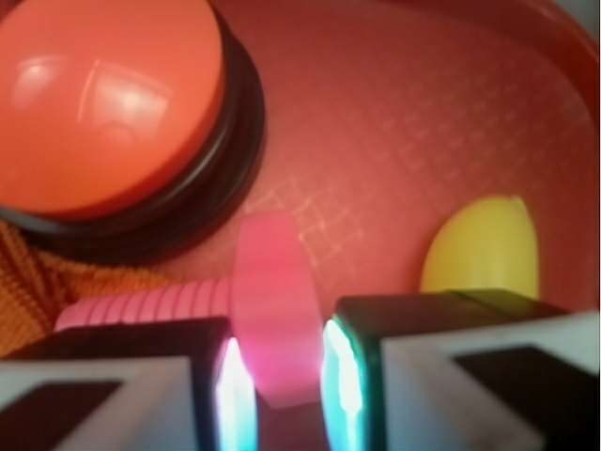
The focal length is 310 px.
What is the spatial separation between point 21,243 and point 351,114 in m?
0.10

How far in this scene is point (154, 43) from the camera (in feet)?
0.21

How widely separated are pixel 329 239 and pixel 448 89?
0.07m

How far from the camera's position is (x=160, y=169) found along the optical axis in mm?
61

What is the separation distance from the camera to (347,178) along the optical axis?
3.72 inches

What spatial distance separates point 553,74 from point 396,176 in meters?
0.08

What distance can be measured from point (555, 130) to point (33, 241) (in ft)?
0.54

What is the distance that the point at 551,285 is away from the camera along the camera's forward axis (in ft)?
0.30

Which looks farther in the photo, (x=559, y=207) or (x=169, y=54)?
(x=559, y=207)

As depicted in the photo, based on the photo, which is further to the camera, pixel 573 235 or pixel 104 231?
pixel 573 235

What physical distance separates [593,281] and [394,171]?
0.08 metres

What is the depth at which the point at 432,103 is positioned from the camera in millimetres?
100

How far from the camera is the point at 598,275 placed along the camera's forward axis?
0.304ft

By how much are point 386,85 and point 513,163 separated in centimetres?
4.9

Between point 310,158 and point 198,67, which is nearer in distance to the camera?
point 198,67

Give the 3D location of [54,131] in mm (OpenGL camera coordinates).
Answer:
(-48, 20, -61)

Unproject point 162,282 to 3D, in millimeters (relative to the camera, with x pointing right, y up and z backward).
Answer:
(-33, -14, -83)

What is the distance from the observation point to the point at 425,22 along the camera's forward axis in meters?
0.11

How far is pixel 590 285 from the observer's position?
92 millimetres

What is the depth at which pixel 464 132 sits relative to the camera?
9.9 centimetres

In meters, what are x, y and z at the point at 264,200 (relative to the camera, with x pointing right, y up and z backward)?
(-0.006, 0.009, -0.092)
